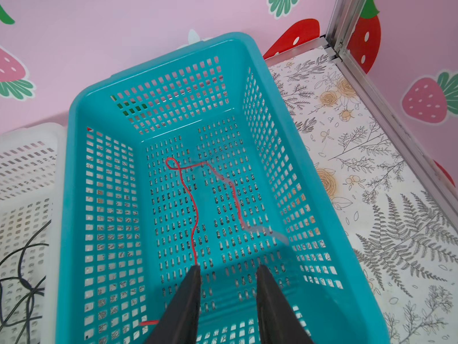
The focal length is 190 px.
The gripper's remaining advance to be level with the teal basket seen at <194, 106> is 27 cm.
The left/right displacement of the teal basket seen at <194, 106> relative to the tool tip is 5 cm to the left.
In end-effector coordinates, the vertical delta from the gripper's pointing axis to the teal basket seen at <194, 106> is 3 cm up.
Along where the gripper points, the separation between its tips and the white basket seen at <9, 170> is 20 cm.
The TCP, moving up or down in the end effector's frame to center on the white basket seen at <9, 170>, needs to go 5 cm down.
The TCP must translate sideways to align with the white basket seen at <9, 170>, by 33 cm to the left.
